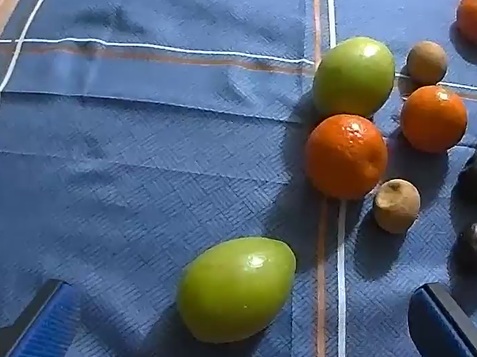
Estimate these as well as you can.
Q: The green apple near 234,287 — how wide is it in reality?
A: The green apple near 234,287: about 49 mm.
